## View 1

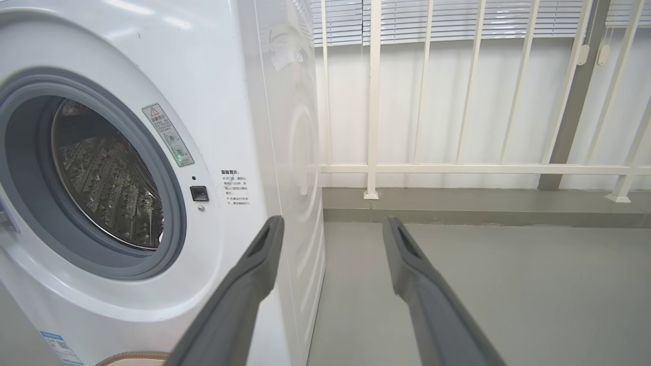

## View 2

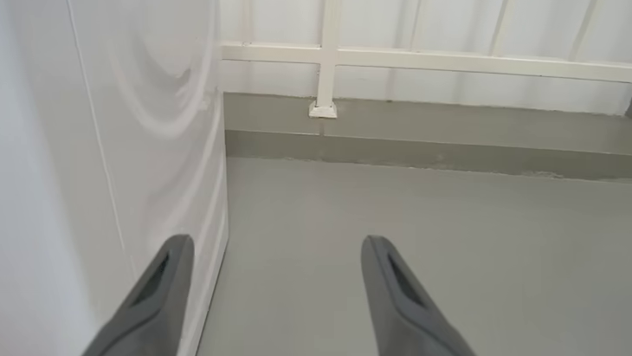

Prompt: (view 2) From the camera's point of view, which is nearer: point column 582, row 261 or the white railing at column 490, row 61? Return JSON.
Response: {"answer": "point column 582, row 261"}

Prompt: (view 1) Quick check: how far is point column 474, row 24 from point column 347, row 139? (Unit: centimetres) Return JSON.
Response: {"answer_cm": 73.3}

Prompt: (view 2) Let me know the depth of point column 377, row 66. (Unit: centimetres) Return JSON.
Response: {"answer_cm": 120.5}

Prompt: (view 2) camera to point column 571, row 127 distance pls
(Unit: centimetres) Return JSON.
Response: {"answer_cm": 125.9}

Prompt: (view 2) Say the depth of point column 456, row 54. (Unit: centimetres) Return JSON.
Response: {"answer_cm": 120.8}

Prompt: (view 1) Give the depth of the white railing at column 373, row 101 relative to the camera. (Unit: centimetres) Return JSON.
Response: {"answer_cm": 114.7}

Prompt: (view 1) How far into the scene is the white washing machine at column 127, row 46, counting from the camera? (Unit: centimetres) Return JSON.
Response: {"answer_cm": 26.1}

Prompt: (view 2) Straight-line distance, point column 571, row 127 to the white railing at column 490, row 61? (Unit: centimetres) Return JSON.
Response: {"answer_cm": 30.6}

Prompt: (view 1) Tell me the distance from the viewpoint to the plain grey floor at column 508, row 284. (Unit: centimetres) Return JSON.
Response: {"answer_cm": 81.6}

